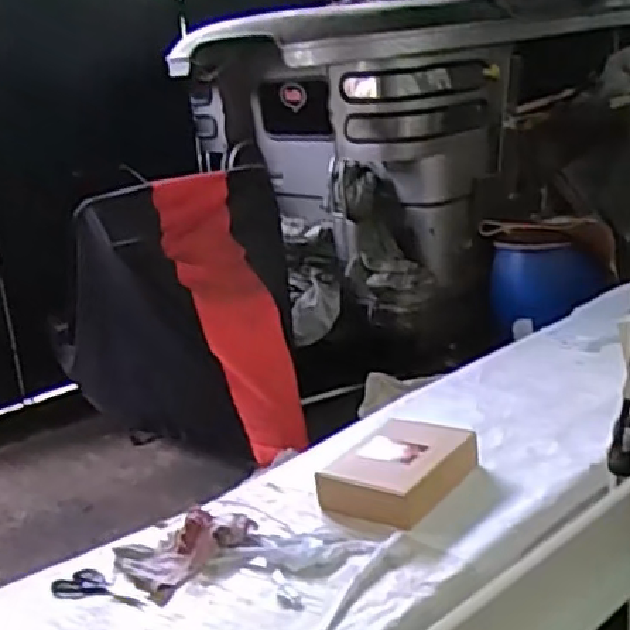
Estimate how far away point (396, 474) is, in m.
1.515
